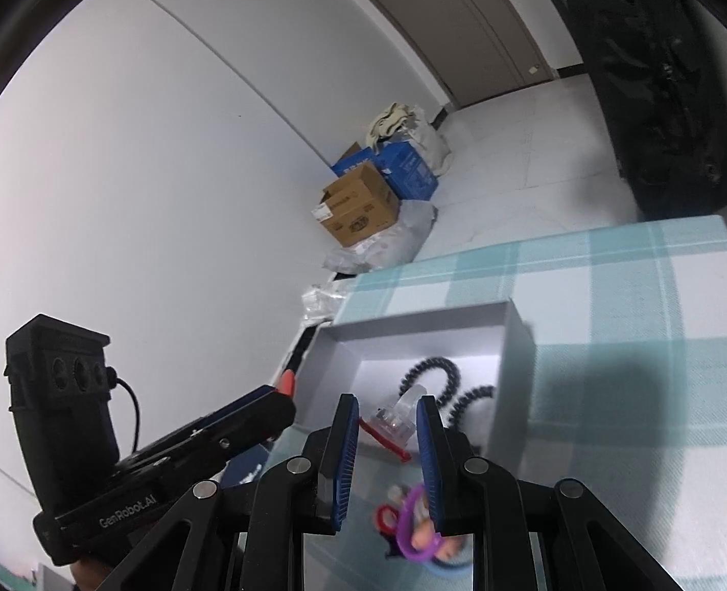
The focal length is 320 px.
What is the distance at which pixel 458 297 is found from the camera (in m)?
0.29

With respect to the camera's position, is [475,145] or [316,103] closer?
[316,103]

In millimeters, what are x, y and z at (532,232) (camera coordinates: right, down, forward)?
(518, -207, 867)

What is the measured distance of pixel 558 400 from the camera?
16.8cm

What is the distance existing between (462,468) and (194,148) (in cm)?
124.6

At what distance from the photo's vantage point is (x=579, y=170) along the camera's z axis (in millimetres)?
884

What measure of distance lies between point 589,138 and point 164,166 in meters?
1.64

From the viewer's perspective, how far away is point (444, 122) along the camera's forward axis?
2104 millimetres

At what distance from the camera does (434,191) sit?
4.669 ft

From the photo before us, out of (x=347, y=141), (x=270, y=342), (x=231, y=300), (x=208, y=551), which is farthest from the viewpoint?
(x=347, y=141)

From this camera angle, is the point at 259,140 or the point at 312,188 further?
the point at 312,188

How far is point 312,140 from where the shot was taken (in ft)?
4.33

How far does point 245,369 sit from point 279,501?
110.4 centimetres

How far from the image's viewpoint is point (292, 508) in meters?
0.06

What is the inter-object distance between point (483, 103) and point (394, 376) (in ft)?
7.91

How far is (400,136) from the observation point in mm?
1338

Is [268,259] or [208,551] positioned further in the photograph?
[268,259]

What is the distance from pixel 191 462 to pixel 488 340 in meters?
0.20

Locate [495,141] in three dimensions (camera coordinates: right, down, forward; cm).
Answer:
(66.5, -81.7, 139.8)

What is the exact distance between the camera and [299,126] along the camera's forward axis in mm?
1268

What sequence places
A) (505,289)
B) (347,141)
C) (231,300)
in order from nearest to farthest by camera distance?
(505,289) → (231,300) → (347,141)

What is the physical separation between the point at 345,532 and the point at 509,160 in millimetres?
1444

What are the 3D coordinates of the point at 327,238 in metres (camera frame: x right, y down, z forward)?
(-0.157, -0.245, 1.335)
